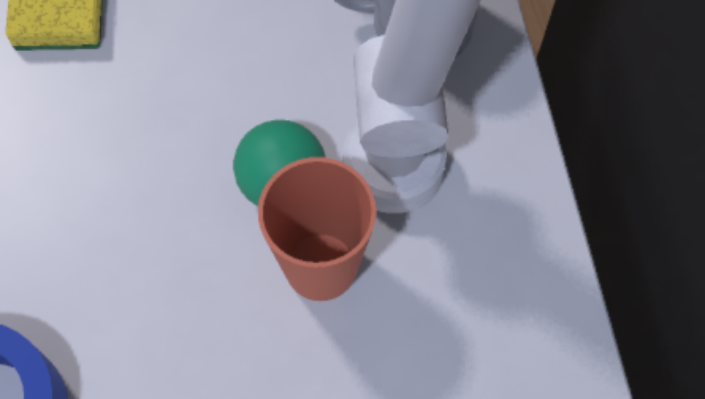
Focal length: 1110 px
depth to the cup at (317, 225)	31 in
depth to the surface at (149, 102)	34 in
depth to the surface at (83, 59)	34 in
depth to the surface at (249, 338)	31 in
